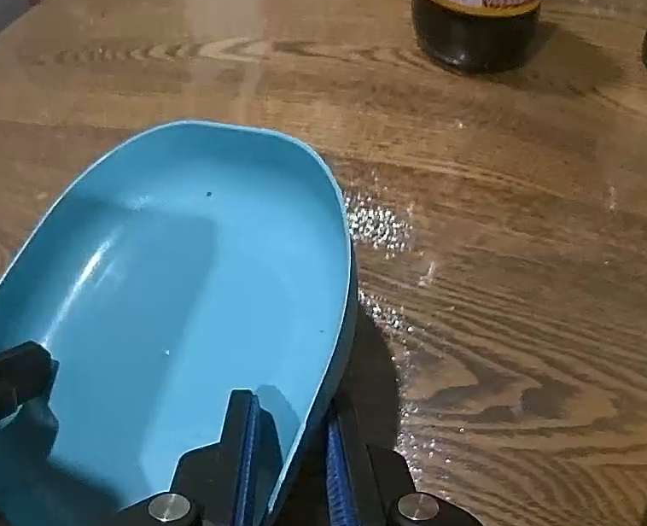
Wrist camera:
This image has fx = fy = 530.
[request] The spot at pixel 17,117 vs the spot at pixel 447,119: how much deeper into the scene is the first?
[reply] ~3.5 centimetres
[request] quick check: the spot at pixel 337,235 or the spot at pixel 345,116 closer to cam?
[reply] the spot at pixel 337,235
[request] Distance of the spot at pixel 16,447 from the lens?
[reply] ~13.4 centimetres
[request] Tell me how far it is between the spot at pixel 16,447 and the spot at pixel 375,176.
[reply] ~16.3 centimetres
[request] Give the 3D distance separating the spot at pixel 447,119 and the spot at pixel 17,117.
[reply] ~23.2 centimetres
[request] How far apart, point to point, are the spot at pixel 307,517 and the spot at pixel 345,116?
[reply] ~16.4 centimetres
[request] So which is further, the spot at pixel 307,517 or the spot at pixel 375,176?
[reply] the spot at pixel 375,176
